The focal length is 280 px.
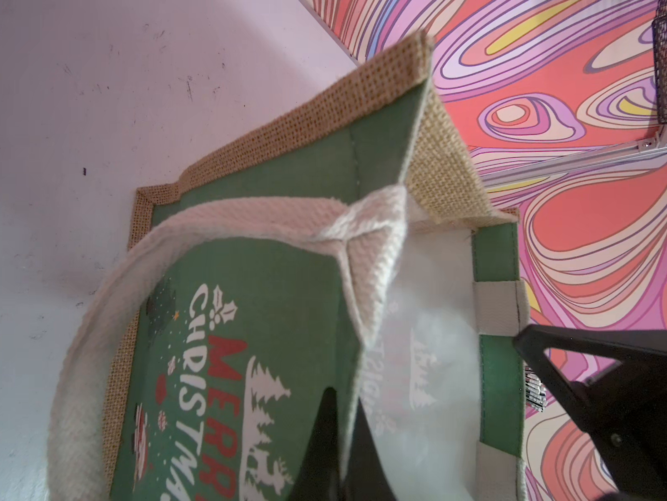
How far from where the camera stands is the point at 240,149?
0.123m

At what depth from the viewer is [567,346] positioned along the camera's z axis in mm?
154

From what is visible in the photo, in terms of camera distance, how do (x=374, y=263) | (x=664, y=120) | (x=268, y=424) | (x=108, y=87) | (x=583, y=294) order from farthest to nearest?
(x=583, y=294)
(x=664, y=120)
(x=108, y=87)
(x=268, y=424)
(x=374, y=263)

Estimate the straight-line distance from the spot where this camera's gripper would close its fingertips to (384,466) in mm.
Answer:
149

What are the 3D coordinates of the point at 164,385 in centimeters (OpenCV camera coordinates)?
(-9.2, 6.9, 15.4)

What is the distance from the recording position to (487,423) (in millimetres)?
231

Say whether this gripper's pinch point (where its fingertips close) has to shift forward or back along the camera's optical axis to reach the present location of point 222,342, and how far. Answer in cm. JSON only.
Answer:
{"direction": "forward", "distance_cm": 2.8}

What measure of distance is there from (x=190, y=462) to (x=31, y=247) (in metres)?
0.172

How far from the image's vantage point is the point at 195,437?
0.130 metres

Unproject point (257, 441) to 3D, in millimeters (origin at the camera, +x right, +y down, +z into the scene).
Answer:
(-28, 66, 105)

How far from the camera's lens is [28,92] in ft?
0.618

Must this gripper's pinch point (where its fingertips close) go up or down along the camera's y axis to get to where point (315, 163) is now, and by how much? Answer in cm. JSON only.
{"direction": "up", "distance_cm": 7.7}

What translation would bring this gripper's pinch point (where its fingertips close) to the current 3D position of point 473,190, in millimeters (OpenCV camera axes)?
(68, -77, 40)

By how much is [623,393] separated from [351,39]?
1.836 feet

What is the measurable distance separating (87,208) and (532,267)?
3.030ft

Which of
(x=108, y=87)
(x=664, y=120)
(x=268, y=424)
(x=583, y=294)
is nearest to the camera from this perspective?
(x=268, y=424)

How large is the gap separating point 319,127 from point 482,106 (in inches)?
26.25

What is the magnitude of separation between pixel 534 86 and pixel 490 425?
2.008 ft

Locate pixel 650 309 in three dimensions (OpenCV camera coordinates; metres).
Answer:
(0.689, 0.119, 0.600)

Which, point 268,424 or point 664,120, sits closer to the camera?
point 268,424

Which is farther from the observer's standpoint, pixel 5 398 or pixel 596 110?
pixel 596 110

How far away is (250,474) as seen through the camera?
10.6 centimetres

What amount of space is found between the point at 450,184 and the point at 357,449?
109 mm

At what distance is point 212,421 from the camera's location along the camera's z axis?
0.123 metres

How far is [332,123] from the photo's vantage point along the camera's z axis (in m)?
0.090

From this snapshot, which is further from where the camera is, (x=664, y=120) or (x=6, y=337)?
(x=664, y=120)

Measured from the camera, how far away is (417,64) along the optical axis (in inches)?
2.82
